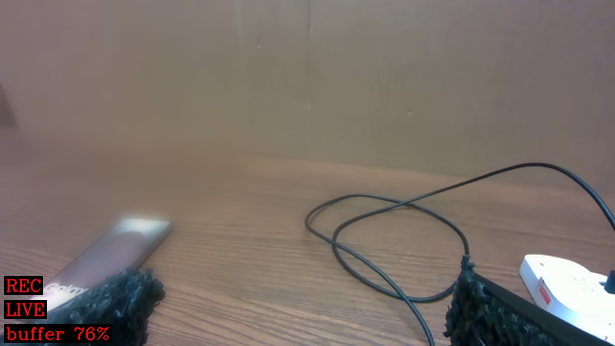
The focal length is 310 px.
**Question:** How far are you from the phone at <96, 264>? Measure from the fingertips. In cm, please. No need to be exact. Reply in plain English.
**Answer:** About 36 centimeters.

